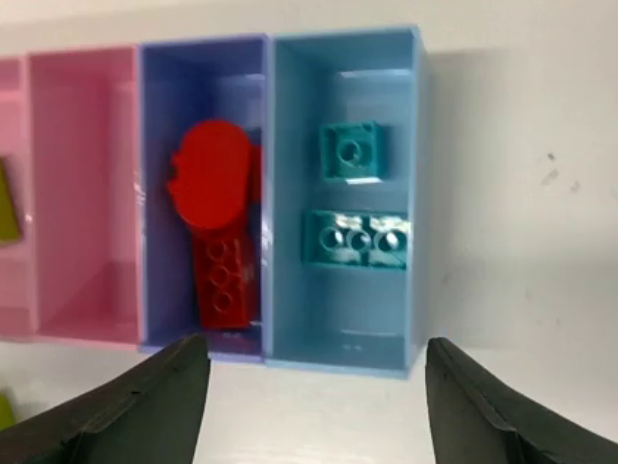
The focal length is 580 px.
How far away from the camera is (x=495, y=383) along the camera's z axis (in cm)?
10.6

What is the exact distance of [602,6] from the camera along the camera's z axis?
12.19 inches

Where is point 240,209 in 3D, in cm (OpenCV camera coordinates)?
(-3.7, -1.2, 31.9)

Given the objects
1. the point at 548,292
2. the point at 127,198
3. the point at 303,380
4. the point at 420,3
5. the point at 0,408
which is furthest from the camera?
the point at 0,408

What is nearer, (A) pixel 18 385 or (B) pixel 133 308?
(B) pixel 133 308

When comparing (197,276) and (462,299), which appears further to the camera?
(197,276)

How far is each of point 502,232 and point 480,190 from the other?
0.088ft

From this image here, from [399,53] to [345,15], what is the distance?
0.203 feet

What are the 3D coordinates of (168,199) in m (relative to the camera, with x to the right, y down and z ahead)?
(-0.080, -0.018, 0.338)

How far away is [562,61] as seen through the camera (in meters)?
0.32

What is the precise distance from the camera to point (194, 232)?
0.33 meters

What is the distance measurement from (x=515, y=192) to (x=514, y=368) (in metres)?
0.10

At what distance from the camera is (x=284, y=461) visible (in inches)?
14.61

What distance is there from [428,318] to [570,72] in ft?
0.52

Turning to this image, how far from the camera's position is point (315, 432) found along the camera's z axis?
36.4 cm

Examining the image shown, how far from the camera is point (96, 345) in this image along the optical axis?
0.33m

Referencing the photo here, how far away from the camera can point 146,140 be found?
1.045 ft

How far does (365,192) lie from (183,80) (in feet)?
0.41

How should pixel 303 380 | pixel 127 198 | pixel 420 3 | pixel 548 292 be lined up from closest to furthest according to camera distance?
pixel 548 292, pixel 420 3, pixel 303 380, pixel 127 198

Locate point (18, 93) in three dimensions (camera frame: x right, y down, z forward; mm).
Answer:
(-207, -98, 427)

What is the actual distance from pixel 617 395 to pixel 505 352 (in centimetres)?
6.5

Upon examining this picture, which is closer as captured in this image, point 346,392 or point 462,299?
point 462,299

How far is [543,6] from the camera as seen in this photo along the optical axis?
12.56 inches
